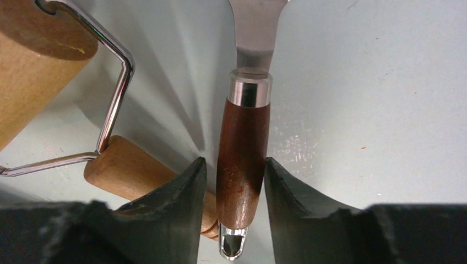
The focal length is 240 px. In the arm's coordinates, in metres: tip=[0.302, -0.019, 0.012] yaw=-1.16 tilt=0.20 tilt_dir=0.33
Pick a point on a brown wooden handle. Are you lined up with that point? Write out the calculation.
Brown wooden handle: pixel (245, 122)
Where the gripper would land: (234, 160)
Error right in the image: about 0.005 m
Error up in the image: about 0.042 m
Image right, in the arm's axes = (cos(yaw), sin(yaw)) = (cos(-1.16), sin(-1.16)) = (0.399, -0.917)
Image up, in the arm's axes = (-sin(yaw), cos(yaw)) = (0.917, 0.399)
Move = error right * image right + error up * image up = 0.005 * (0.399, -0.917) + 0.042 * (0.917, 0.399) = (0.041, 0.012) m
Target = tip + move = (0.302, -0.019) + (0.041, 0.012) = (0.343, -0.007) m
Distance to move = sqrt(0.041^2 + 0.012^2) = 0.043 m
Lined up (within 0.02 m)? 0.043 >= 0.02, so no
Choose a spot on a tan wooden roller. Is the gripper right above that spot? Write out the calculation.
Tan wooden roller: pixel (47, 45)
Where the gripper would land: (234, 160)
Error right in the image: about -0.059 m
Error up in the image: about 0.083 m
Image right, in the arm's axes = (cos(yaw), sin(yaw)) = (cos(-1.16), sin(-1.16)) = (0.399, -0.917)
Image up, in the arm's axes = (-sin(yaw), cos(yaw)) = (0.917, 0.399)
Move = error right * image right + error up * image up = -0.059 * (0.399, -0.917) + 0.083 * (0.917, 0.399) = (0.053, 0.087) m
Target = tip + move = (0.302, -0.019) + (0.053, 0.087) = (0.355, 0.068) m
Distance to move = sqrt(0.053^2 + 0.087^2) = 0.102 m
Lined up (within 0.02 m)? 0.102 >= 0.02, so no
